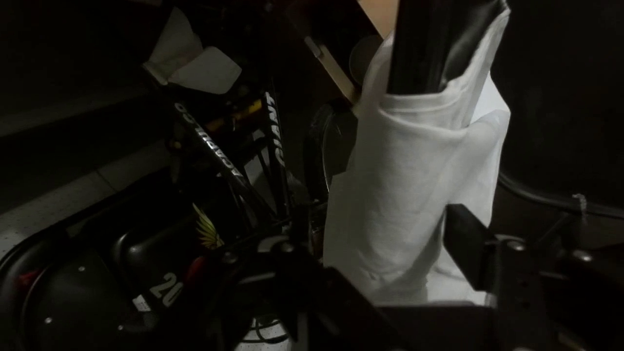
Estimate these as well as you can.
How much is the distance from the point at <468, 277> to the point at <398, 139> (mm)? 61 millimeters
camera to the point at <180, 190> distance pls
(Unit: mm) 909 millimeters
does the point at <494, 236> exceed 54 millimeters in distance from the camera Yes
